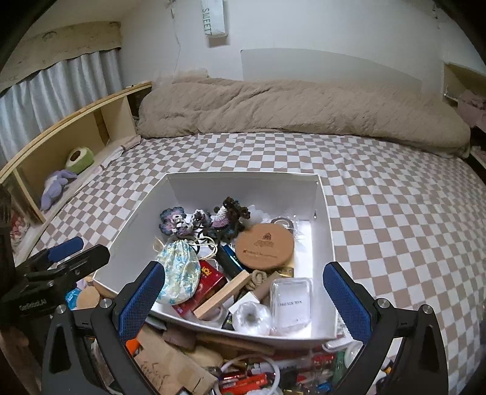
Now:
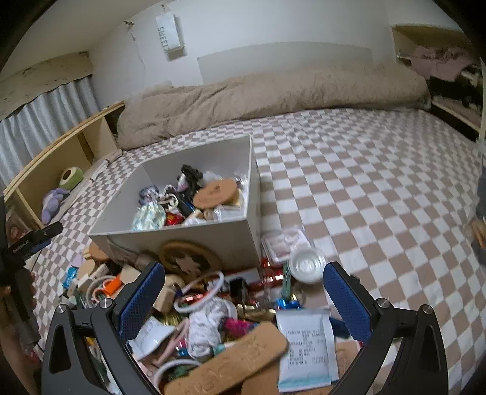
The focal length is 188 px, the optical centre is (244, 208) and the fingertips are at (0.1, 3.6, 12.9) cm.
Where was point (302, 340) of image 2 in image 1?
out of view
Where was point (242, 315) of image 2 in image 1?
out of view
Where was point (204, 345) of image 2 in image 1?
out of view
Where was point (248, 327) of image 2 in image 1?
out of view
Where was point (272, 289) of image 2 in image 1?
[321, 374]
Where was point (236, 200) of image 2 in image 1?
[290, 259]
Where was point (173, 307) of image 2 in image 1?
[211, 390]
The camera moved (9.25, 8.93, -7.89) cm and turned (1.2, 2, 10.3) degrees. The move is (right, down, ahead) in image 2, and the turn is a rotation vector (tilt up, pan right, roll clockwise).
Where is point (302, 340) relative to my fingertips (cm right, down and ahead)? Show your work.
Same point in image 1: out of view, so can't triangulate
Depth by eye ≈ 15.3 cm
Right of the camera ≈ 6.0 cm
Down from the camera ≈ 13.6 cm
From the fingertips = (right, down, depth) - fingertips = (6.0, 13.6, 15.3) - (0.1, 3.6, 12.9) = (5.9, 10.0, 2.4) cm
Between the fingers? no
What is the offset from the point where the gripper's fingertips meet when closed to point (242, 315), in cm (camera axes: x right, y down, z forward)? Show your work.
Same point in image 1: out of view, so can't triangulate
Depth by eye ≈ 20.2 cm
Right of the camera ≈ -0.3 cm
Down from the camera ≈ 13.0 cm
From the fingertips = (right, down, depth) - fingertips = (-0.3, 13.0, 20.2) - (0.1, 3.6, 12.9) = (-0.4, 9.4, 7.3) cm
Between the fingers? no
